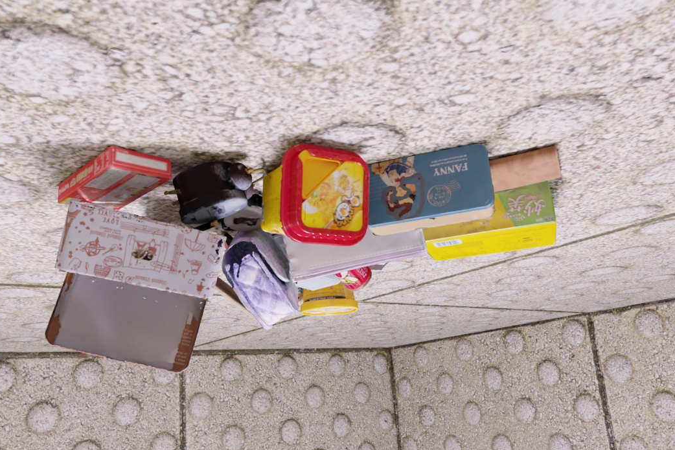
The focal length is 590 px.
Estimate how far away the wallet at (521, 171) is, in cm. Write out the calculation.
Edge pixels: (491, 176), (559, 161)
Physical size ≈ 9.6 cm
Size in the image = √((559 − 491)² + (176 − 161)²) = 70 px
Distance = focal length × physical size ÷ size in the image = 590 × 9.6 ÷ 70 = 80.9 cm
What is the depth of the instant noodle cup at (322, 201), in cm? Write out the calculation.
Edge pixels: (263, 194), (369, 194)
Physical size ≈ 13.1 cm
Size in the image = 369 − 263 = 106 px
Distance = focal length × physical size ÷ size in the image = 590 × 13.1 ÷ 106 = 72.9 cm
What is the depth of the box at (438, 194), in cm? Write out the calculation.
Edge pixels: (368, 199), (492, 179)
Physical size ≈ 16.0 cm
Size in the image = √((492 − 368)² + (199 − 179)²) = 126 px
Distance = focal length × physical size ÷ size in the image = 590 × 16.0 ÷ 126 = 74.9 cm
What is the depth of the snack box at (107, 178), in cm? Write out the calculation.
Edge pixels: (57, 201), (170, 162)
Physical size ≈ 14.5 cm
Size in the image = √((170 − 57)² + (201 − 162)²) = 120 px
Distance = focal length × physical size ÷ size in the image = 590 × 14.5 ÷ 120 = 71.3 cm
